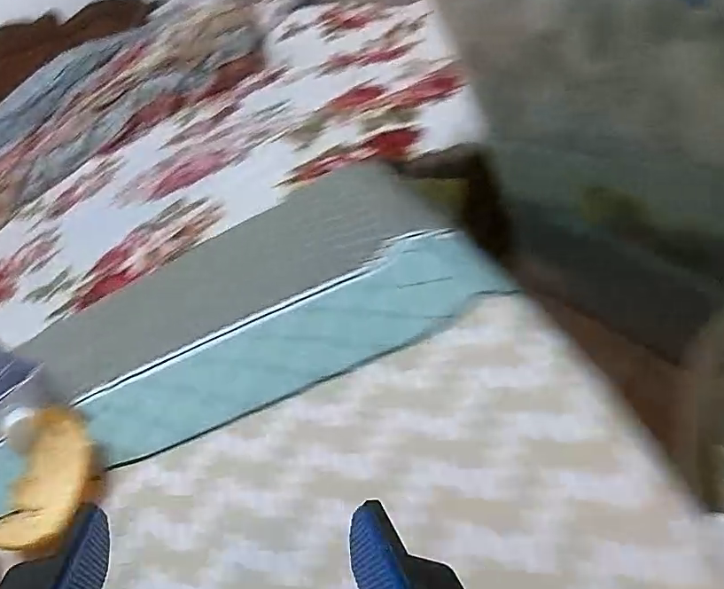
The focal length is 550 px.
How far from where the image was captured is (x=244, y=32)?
4.278 feet

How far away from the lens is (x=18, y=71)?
5.769 ft

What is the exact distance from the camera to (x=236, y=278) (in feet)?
1.29

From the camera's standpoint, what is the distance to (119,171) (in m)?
1.07

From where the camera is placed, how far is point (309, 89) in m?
0.99

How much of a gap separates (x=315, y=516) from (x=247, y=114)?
3.095 feet

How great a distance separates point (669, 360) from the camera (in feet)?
1.56

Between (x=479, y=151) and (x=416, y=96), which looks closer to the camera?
(x=479, y=151)

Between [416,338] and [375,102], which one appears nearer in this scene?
[416,338]

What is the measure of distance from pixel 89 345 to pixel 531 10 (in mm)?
430

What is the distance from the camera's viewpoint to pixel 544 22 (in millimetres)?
358

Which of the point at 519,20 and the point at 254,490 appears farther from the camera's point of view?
the point at 519,20

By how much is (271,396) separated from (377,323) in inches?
2.74

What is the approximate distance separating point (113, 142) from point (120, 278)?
2.708 ft

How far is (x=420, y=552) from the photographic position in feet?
0.59

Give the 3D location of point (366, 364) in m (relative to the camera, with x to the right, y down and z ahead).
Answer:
(0.002, 0.034, 0.273)

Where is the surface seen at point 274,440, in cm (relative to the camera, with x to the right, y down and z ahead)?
(-4.0, 6.8, 24.7)
